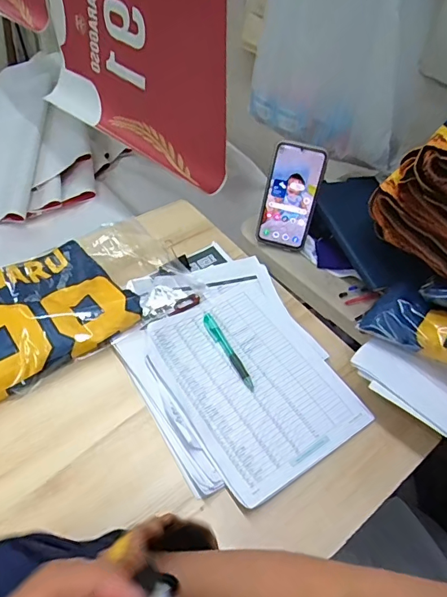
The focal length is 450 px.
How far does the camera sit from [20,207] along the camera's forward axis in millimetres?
1875

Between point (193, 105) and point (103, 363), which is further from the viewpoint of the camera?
point (193, 105)

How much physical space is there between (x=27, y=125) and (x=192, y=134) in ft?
3.77

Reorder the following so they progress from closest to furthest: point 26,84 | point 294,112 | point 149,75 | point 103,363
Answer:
point 103,363 → point 294,112 → point 149,75 → point 26,84

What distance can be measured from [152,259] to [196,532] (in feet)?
1.42

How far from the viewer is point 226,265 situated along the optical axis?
75.3 centimetres

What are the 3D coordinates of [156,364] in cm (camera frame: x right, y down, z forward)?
(-9.1, 8.9, 60.6)

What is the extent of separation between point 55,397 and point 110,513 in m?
0.16

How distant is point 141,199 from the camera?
1.80 m

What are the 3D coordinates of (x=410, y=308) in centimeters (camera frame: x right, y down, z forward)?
(25.0, 1.3, 59.8)

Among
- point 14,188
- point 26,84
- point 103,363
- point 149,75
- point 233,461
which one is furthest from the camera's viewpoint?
point 26,84

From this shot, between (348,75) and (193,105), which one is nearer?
(348,75)

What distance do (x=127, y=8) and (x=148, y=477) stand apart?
1.36 m

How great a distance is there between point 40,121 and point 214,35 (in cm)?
130.5

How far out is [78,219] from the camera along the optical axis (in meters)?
1.81

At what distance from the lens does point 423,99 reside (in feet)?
3.15

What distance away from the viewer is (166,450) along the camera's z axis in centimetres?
54.6

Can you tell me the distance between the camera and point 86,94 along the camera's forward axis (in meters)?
1.65

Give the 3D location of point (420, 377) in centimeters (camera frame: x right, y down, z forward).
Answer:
(25.6, 10.3, 58.0)

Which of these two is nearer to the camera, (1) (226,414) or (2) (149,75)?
(1) (226,414)

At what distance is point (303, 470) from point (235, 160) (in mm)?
1115

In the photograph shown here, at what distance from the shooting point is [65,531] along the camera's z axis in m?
0.47

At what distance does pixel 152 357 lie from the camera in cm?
61.0
